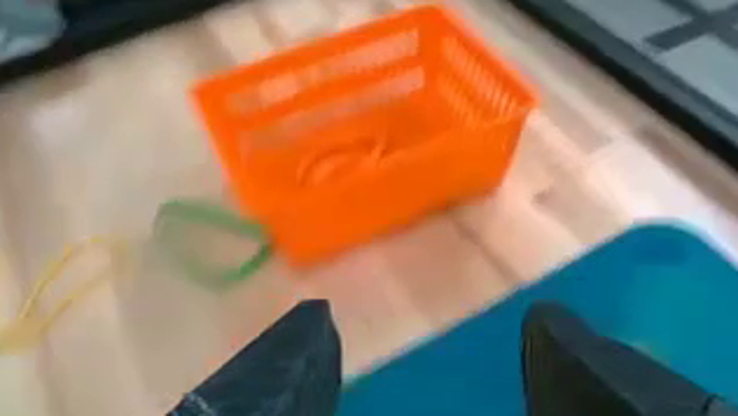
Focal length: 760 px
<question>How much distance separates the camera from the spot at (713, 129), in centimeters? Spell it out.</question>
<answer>Forty centimetres</answer>
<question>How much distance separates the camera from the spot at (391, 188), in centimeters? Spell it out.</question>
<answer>Thirty-six centimetres</answer>
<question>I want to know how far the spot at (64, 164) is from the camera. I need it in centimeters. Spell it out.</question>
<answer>Forty-six centimetres</answer>
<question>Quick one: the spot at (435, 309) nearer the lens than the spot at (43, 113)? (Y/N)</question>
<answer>Y</answer>
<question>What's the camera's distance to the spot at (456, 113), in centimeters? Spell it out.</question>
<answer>Forty-four centimetres</answer>
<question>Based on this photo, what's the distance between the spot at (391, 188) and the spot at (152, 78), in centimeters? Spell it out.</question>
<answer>Twenty-three centimetres</answer>
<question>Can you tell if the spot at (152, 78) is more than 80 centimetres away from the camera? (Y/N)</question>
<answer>N</answer>
